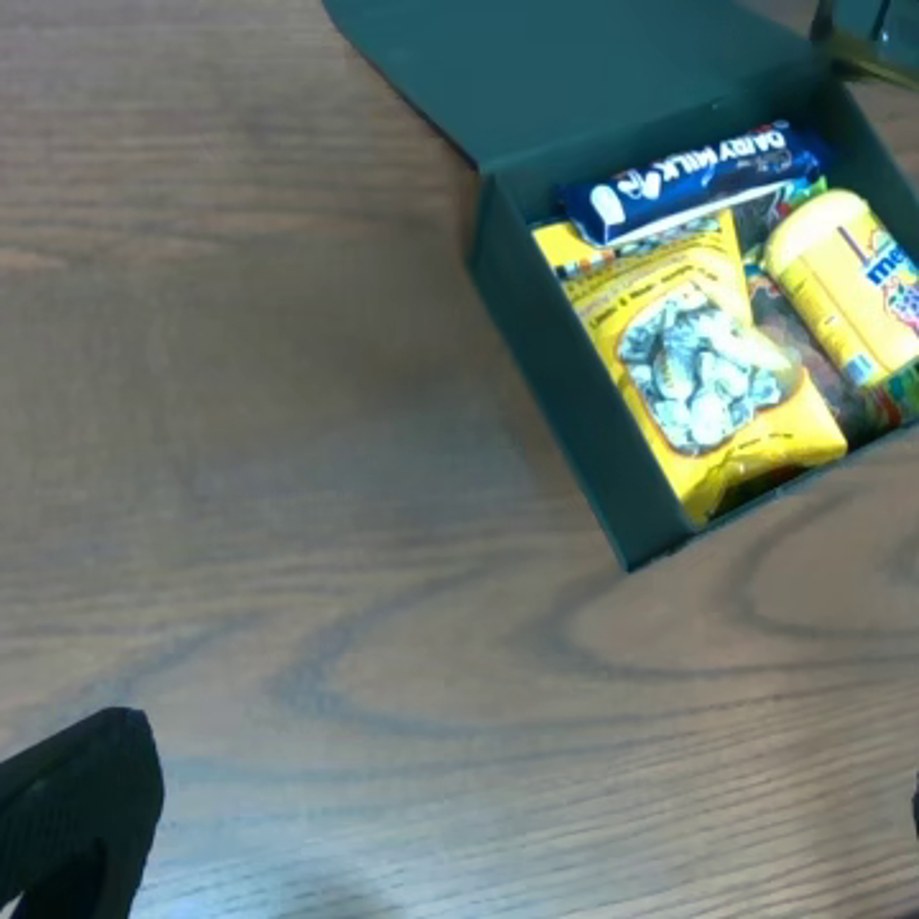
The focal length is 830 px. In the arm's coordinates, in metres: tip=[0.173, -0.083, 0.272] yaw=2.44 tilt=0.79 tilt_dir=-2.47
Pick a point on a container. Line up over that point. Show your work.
Container: pixel (532, 345)
Where the gripper would land: (401, 736)
Offset right in the image ≈ 0.051 m
Offset up in the image ≈ 0.178 m
Image right, in the arm's axes = (cos(yaw), sin(yaw)) = (cos(2.44), sin(2.44)) = (-0.764, 0.645)
Image up, in the arm's axes = (-sin(yaw), cos(yaw)) = (-0.645, -0.764)
Move = offset right × image right + offset up × image up = 0.051 × (-0.764, 0.645) + 0.178 × (-0.645, -0.764) = (-0.154, -0.103) m
Target = tip + move = (0.173, -0.083) + (-0.154, -0.103) = (0.019, -0.186) m
Distance to move = √((-0.154)² + (-0.103)²) = 0.185 m
Lined up before moving (within 0.02 m)? 0.185 ≥ 0.02, so no
